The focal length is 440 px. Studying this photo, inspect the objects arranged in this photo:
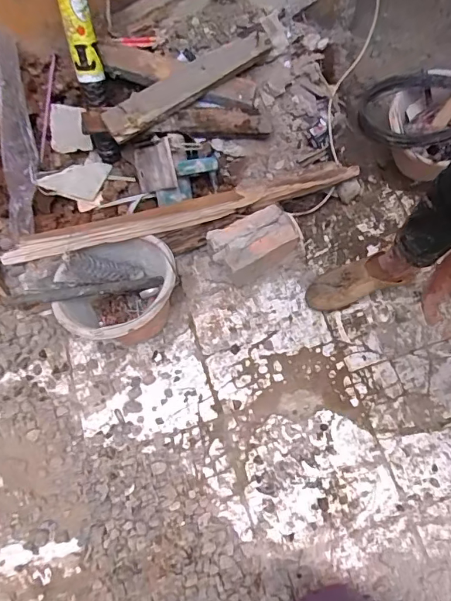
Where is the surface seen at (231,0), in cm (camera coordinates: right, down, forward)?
(2.2, -74.8, 115.1)

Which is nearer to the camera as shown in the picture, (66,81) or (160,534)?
(160,534)

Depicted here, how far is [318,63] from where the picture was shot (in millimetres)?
1191

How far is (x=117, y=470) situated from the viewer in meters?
0.967

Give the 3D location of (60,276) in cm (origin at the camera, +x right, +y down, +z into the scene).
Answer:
(-35.1, -4.7, 99.7)

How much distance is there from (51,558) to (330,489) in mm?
594

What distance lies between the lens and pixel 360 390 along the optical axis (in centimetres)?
97.3

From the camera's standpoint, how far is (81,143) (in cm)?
118.5

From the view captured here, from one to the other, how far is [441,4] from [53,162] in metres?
1.294

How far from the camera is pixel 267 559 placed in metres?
0.852

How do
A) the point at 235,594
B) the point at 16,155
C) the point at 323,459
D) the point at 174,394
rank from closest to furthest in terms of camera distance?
the point at 235,594 < the point at 323,459 < the point at 174,394 < the point at 16,155

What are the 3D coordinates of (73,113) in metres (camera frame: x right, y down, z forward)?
(-0.371, -0.460, 1.162)

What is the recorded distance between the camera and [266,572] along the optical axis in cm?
83.9

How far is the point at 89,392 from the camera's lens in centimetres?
105.9

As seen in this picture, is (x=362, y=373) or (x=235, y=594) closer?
(x=235, y=594)

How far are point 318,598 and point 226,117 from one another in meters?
1.042

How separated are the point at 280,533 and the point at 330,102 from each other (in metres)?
1.080

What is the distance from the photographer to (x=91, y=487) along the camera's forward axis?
3.138ft

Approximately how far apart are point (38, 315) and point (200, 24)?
0.837 metres

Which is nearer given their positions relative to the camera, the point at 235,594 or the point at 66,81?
the point at 235,594

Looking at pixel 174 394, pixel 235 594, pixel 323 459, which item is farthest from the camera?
pixel 174 394

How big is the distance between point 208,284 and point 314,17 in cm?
82.9

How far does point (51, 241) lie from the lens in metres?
0.961
